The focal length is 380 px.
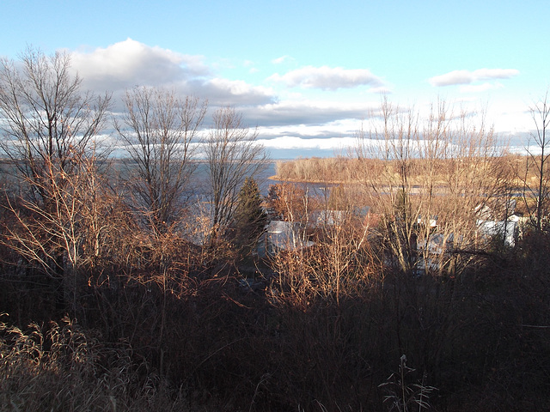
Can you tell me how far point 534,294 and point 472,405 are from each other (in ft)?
7.57

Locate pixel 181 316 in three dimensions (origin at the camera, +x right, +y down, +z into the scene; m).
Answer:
(-2.27, 2.69, 9.31)

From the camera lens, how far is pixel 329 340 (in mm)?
7559

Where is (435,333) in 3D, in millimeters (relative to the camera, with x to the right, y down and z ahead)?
(3262, 2597, 7773)

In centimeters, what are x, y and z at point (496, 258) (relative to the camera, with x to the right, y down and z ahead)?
(487, 116, 841)

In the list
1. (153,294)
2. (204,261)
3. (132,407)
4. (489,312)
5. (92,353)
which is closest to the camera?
(132,407)

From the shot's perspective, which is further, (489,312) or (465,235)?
(465,235)

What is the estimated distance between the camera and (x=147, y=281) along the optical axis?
8727 millimetres

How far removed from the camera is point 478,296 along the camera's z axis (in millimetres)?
7961

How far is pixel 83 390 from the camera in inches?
166

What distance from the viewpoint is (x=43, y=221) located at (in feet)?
31.3

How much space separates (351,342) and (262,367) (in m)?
2.15

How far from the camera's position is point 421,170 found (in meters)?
14.8

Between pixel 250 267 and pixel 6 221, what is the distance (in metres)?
13.2

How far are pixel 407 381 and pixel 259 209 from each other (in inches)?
713

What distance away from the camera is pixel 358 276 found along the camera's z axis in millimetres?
10656

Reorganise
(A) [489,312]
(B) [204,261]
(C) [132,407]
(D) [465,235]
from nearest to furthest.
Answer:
(C) [132,407]
(A) [489,312]
(B) [204,261]
(D) [465,235]

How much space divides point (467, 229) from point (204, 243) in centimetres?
1003

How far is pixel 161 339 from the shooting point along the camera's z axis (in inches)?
332

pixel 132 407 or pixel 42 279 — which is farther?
pixel 42 279

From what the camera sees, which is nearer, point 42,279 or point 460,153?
point 42,279

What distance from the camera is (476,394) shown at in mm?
7223

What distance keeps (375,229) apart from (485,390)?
31.2 ft
